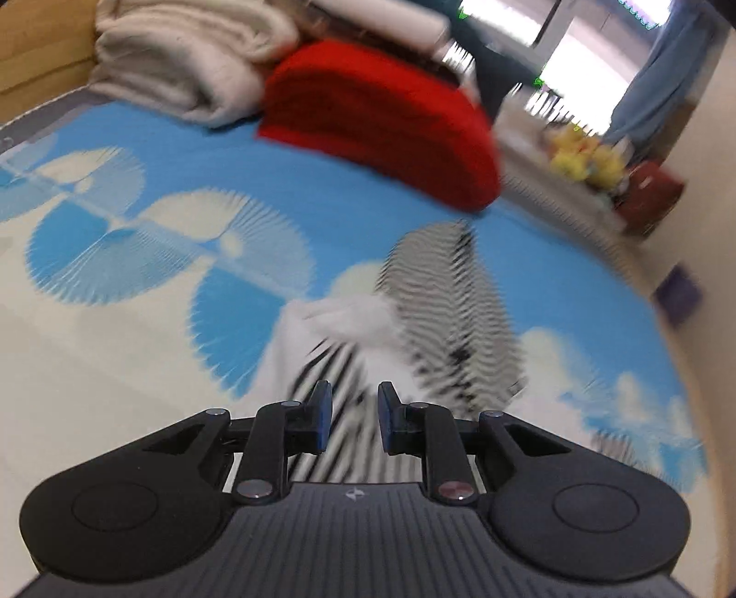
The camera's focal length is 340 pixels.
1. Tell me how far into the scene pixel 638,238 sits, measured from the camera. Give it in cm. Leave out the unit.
115.6
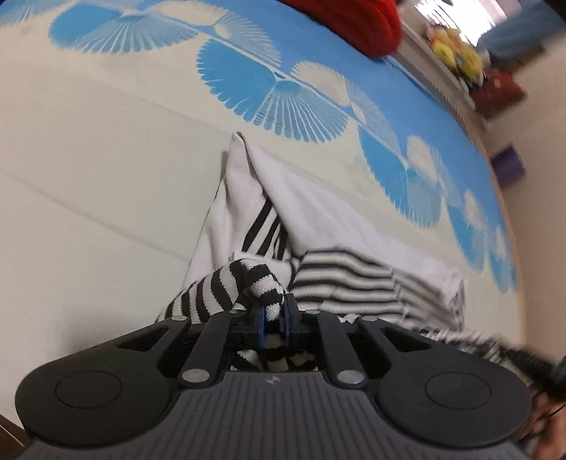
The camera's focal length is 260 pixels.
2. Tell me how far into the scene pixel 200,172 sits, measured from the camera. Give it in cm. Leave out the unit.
24.8
